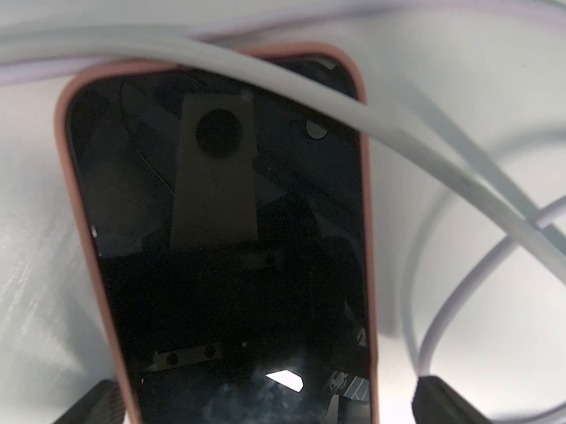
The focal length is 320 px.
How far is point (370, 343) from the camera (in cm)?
10.0
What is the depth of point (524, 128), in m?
0.099
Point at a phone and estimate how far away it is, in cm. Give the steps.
Position in the image: (229, 386)
Edges: (89, 269), (371, 257)
Span in pixels = sqrt((371 - 89)^2 + (269 - 257)^2) = 282 px
Actual span ≈ 7.9 cm
Distance from the camera = focal length * actual span / span in pixels = 320 * 7.9 / 282 = 9.0 cm
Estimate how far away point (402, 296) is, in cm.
10.4
